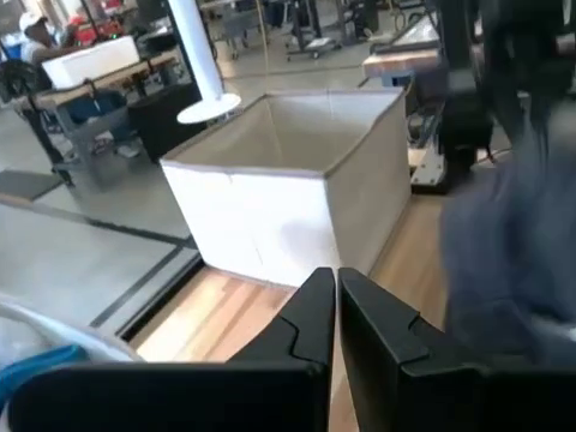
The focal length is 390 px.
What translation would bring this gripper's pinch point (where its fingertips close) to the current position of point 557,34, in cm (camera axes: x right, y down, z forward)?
(19.1, -15.9, 17.7)

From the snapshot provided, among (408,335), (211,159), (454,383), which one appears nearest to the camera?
(454,383)

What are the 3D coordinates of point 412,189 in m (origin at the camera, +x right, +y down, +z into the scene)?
(0.241, -0.052, 0.743)

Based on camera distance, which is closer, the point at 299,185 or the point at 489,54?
the point at 489,54

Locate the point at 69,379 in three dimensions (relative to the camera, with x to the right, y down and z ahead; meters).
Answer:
(-0.019, 0.014, 0.033)

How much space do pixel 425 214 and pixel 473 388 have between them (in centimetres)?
68.5

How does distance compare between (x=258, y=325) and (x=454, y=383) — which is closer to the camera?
(x=454, y=383)

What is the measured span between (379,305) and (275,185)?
41.1 centimetres

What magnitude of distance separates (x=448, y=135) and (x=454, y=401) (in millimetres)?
684

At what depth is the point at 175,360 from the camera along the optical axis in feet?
1.769

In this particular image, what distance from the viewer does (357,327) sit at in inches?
3.16

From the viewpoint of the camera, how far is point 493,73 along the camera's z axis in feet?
1.047

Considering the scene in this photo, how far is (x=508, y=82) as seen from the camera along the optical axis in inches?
12.33

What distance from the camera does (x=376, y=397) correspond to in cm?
7.0

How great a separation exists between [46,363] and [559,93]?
0.473 m

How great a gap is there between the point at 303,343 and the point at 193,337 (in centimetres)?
54.7

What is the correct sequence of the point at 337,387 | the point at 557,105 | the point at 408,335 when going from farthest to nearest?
the point at 337,387 → the point at 557,105 → the point at 408,335

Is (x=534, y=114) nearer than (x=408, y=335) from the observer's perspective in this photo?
No

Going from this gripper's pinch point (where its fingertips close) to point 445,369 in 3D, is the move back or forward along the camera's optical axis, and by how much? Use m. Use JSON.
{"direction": "back", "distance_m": 0.055}

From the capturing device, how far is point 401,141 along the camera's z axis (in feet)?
2.128

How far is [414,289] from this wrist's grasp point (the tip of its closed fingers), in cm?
46.9

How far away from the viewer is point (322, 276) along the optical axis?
0.096m

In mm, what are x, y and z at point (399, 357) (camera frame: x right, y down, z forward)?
(17, 22, 59)

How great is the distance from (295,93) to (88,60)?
3.320 meters

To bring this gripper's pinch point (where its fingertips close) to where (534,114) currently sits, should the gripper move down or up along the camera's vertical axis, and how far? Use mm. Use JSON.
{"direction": "up", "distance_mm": 104}

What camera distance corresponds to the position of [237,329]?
22.16 inches

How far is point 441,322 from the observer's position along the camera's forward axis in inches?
19.02
